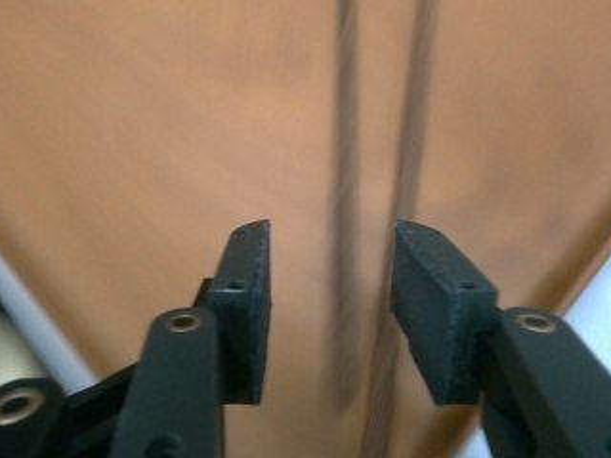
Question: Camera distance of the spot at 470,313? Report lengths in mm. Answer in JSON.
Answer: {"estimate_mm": 72}

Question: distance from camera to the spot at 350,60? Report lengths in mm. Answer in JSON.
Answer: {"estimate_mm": 162}

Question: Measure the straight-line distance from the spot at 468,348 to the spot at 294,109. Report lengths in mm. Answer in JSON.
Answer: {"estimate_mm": 114}

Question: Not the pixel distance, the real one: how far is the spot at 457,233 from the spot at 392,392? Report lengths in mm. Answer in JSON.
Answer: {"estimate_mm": 51}

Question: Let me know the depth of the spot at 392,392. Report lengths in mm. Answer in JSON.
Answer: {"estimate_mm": 124}

